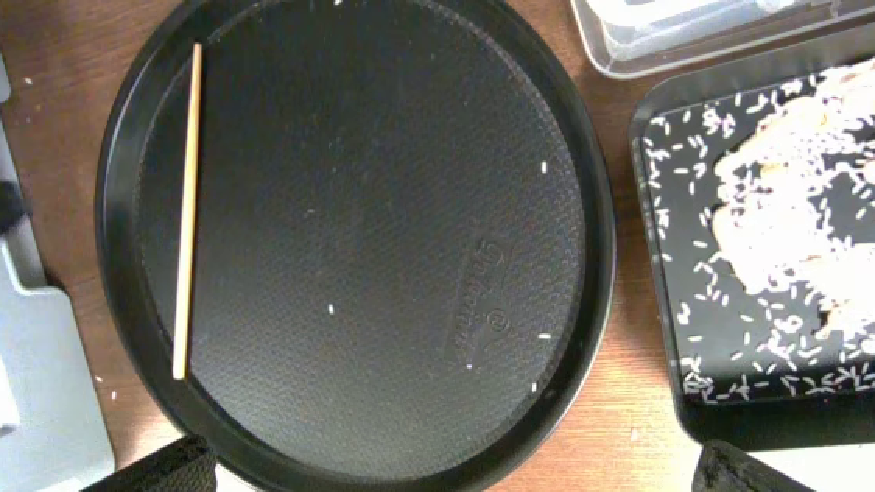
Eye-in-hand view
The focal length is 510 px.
Input: What forward distance along the approach axis separates the fingertips from the shallow black rectangular tray at column 776, row 421 (millimetres)?
Output: About 138 mm.
Input: Should the TCP slide left or right to align with the shallow black rectangular tray at column 776, row 421?
Output: Right.
